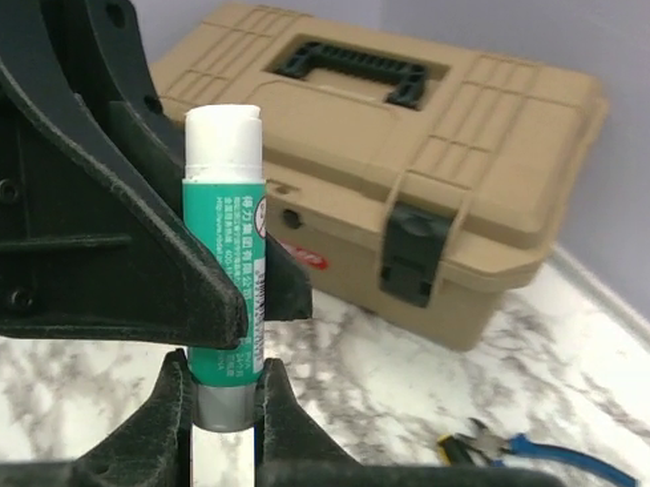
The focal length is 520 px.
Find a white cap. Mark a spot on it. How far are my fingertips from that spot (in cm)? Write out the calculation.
Where the fingertips would meet: at (237, 369), depth ~ 14.9 cm
White cap: at (222, 131), depth ~ 11.3 cm
Ahead = object depth - fingertip depth = 11.3 - 14.9 = -3.6 cm
Right of the fingertips ~ -0.2 cm
Down from the fingertips ~ -5.6 cm
Straight-line distance = sqrt(ahead**2 + right**2 + down**2) = sqrt((-3.6)**2 + (-0.2)**2 + (-5.6)**2) = 6.7 cm
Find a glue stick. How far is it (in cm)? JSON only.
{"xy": [222, 184], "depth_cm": 11.5}
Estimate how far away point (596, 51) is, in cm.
48.8
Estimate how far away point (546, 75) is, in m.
0.473
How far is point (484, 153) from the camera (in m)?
0.424
